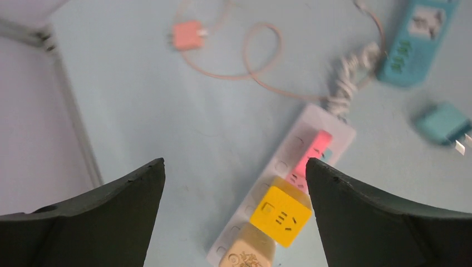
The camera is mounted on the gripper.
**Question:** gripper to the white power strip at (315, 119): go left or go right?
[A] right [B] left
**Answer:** A

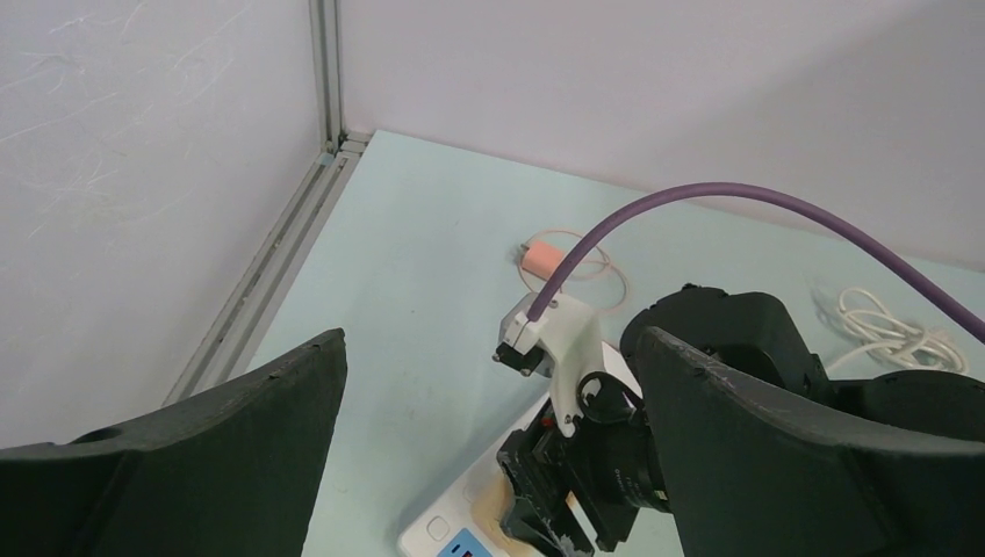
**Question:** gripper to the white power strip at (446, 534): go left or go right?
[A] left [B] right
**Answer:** A

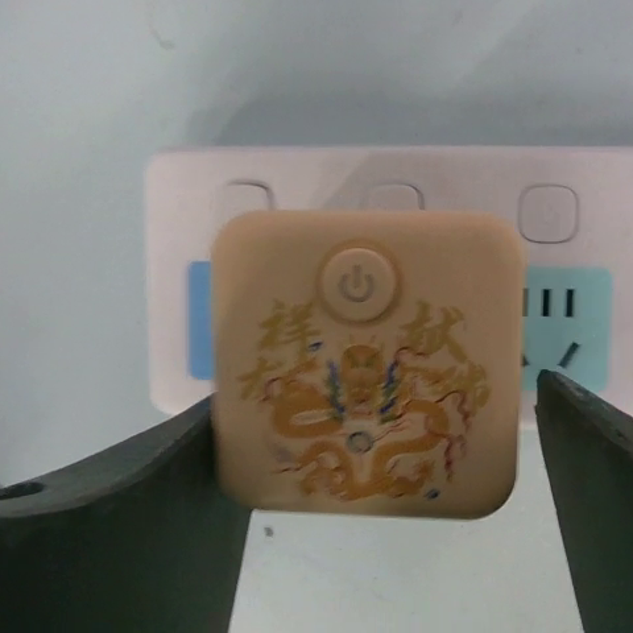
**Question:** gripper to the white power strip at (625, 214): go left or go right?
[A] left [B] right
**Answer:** B

